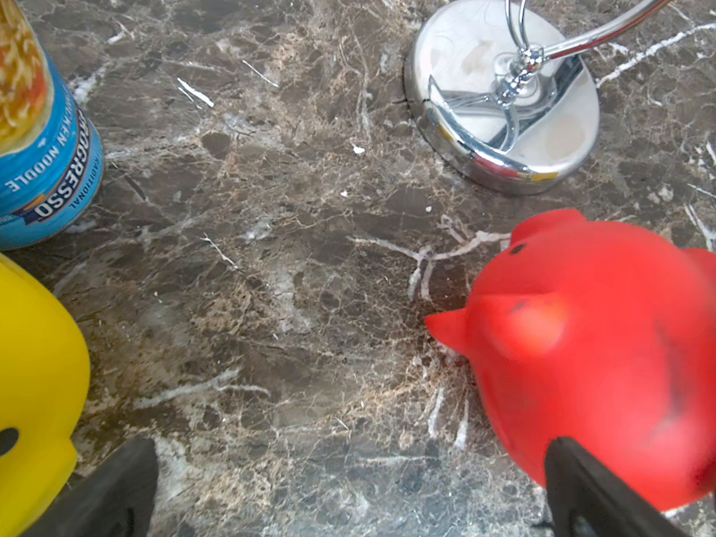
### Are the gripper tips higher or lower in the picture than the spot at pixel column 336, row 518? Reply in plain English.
In the picture, the gripper tips appear higher than the spot at pixel column 336, row 518.

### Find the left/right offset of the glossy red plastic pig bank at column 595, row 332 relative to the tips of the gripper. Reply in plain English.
Should be 8.7 cm to the right.

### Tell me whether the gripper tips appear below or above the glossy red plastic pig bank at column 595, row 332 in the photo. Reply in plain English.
In the photo, the gripper tips are below the glossy red plastic pig bank at column 595, row 332.

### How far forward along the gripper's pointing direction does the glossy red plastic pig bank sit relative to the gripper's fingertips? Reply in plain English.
Around 4.7 cm forward.

